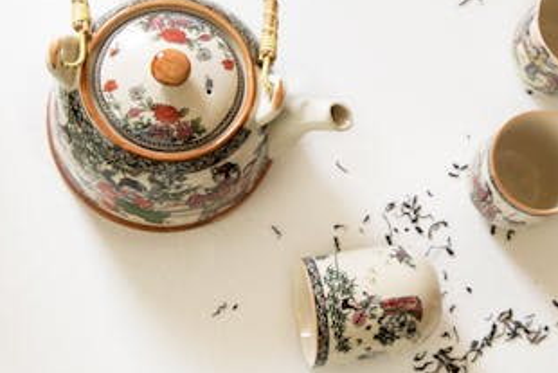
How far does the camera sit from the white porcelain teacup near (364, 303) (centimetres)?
69.3
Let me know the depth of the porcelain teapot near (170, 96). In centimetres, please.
62.7
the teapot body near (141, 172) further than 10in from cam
Yes
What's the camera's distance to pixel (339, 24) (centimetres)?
78.0
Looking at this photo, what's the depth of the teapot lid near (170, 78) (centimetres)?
61.6
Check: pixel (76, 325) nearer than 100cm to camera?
Yes
